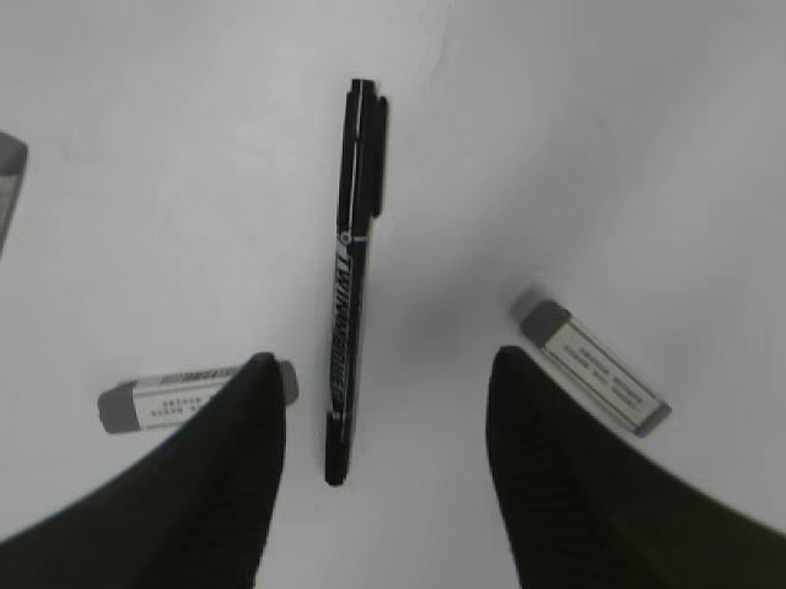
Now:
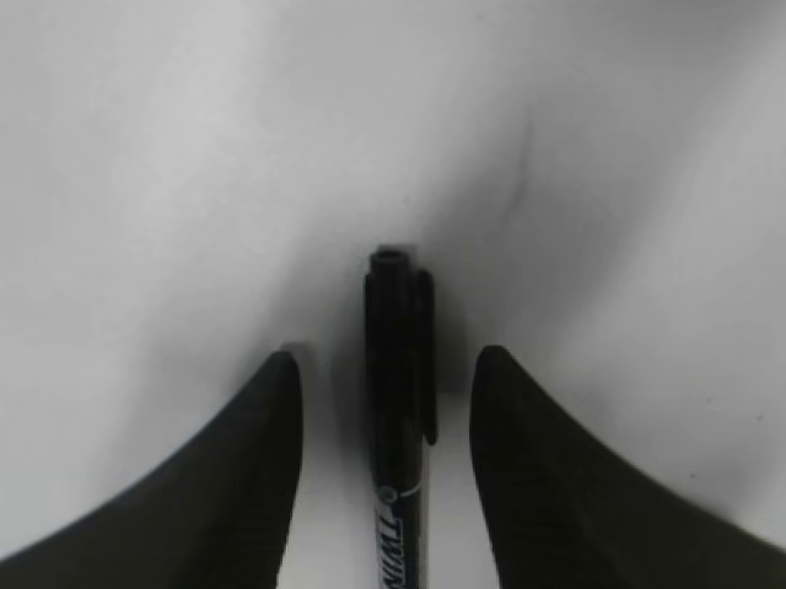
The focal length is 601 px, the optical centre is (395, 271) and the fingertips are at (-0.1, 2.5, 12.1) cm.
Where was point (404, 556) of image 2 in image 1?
[351, 287]
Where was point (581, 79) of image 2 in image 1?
out of view
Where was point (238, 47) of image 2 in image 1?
out of view
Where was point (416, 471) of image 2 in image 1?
[364, 228]
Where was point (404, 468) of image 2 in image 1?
[358, 218]
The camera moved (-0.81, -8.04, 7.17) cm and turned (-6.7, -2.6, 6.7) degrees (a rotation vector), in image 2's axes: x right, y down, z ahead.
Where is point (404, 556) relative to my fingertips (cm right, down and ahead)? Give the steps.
In image 1: (351, 287)
Lens distortion: small
Without the rotation = (351, 287) rotated by (6.7, 2.6, -6.7) degrees = (376, 220)
Parallax in y = 220 - 556 = -336 px
Pixels from centre = 220 - 271 = -51 px
Depth = (focal length * move down - pixels from centre * move ahead) / parallax = (601 * (-8.04) - (-51) * 7.17) / (-336) = (-4832.04 - (-365.67)) / (-336) = -4466.37 / (-336) = 13.3 cm
Right of the camera = (x - centre x) * depth / focal length = (404 - 395) * 13.3 / 601 = 0.2 cm
Down from the camera = (y - centre y) * depth / focal length = (556 - 271) * 13.3 / 601 = 6.3 cm
Offset = (right, down, depth) - fingertips = (0.2, 6.3, 13.3) - (-0.1, 2.5, 12.1) = (0.3, 3.8, 1.2) cm
Between the fingers? no
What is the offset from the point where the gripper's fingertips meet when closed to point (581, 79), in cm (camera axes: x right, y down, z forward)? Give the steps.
In image 1: out of view, so can't triangulate
Depth by eye: about 10.7 cm
Right of the camera = (x - centre x) * depth / focal length = (581 - 395) * 10.7 / 601 = 3.3 cm
Down from the camera = (y - centre y) * depth / focal length = (79 - 271) * 10.7 / 601 = -3.4 cm
Offset = (right, down, depth) - fingertips = (3.3, -3.4, 10.7) - (-0.1, 2.5, 12.1) = (3.4, -5.9, -1.4) cm
Between the fingers? no
